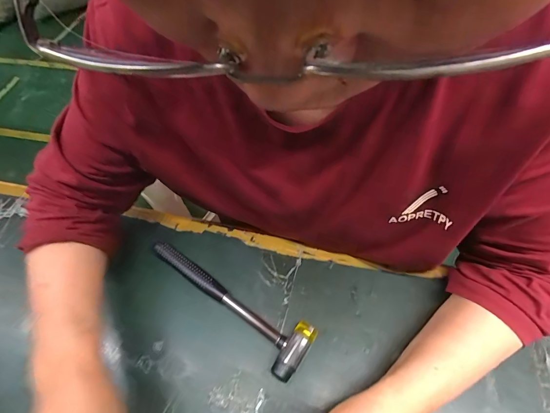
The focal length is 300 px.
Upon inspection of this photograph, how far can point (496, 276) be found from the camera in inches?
11.42

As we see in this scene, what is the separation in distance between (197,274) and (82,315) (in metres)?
0.13

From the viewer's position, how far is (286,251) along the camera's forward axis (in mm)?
410

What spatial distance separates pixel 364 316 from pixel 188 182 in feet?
0.84

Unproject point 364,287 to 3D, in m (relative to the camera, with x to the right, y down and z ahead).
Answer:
(0.111, 0.100, 0.376)

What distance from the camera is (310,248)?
40.2 centimetres

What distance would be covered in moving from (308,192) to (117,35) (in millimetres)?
207

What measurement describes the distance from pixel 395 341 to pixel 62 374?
1.028 feet

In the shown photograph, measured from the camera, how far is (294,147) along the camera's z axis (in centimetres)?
27.2

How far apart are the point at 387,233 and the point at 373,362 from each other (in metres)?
0.14

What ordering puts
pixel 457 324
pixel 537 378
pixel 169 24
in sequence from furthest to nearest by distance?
pixel 537 378
pixel 457 324
pixel 169 24

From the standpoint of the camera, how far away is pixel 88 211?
34.2 cm

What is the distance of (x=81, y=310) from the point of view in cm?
28.6

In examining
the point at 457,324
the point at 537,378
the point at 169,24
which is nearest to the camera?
the point at 169,24

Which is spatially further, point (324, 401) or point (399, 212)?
point (324, 401)

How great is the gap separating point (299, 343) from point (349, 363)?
6.1 cm

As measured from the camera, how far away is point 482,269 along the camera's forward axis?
30.3 centimetres

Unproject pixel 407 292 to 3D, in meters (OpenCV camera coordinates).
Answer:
(0.157, 0.102, 0.360)

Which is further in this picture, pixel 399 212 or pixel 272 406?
pixel 272 406

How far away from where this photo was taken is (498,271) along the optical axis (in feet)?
0.95

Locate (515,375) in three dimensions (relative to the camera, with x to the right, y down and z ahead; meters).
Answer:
(0.244, 0.171, 0.309)

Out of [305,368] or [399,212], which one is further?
[305,368]

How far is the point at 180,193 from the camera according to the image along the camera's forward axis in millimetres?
370
